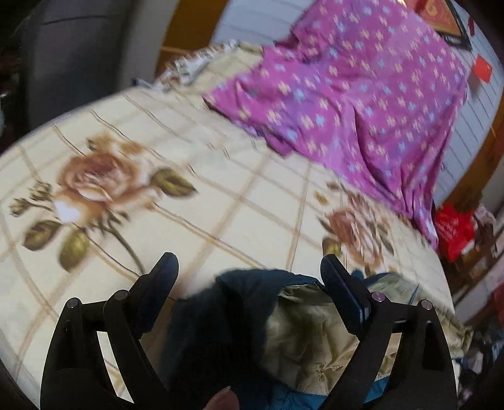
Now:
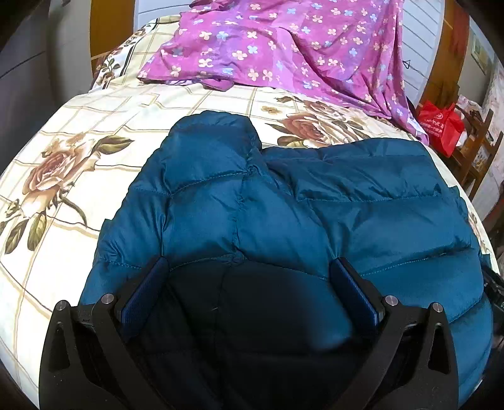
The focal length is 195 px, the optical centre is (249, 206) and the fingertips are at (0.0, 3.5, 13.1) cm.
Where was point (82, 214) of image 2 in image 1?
[139, 264]
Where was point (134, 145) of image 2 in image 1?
[198, 198]
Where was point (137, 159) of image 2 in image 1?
[201, 220]
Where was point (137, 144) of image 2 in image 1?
[201, 199]
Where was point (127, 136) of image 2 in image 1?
[190, 181]
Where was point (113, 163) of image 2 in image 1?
[174, 212]
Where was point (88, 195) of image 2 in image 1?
[147, 244]
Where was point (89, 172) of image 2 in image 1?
[147, 211]
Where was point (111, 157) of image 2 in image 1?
[173, 203]
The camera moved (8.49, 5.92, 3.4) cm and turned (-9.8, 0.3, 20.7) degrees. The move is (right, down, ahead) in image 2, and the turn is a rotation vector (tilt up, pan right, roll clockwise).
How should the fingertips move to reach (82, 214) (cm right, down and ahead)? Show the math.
Match in image 1: (139, 264)
Lens distortion: too large to triangulate
Depth ≈ 15.2 cm
Right of the camera ≈ -18.1 cm
Down from the camera ≈ 0.9 cm
Offset = (right, down, depth) - fingertips = (-18.1, 0.9, 15.2) - (0.0, 3.5, 13.1) = (-18.1, -2.6, 2.1) cm
Between the fingers? no
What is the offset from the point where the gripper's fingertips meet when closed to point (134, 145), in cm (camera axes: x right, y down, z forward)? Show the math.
Match in image 1: (198, 198)
Lens distortion: too large to triangulate
Depth ≈ 23.6 cm
Right of the camera ≈ -16.6 cm
Down from the camera ≈ -8.8 cm
Offset = (right, down, depth) - fingertips = (-16.6, -8.8, 23.6) - (0.0, 3.5, 13.1) = (-16.6, -12.3, 10.5) cm
Between the fingers? no
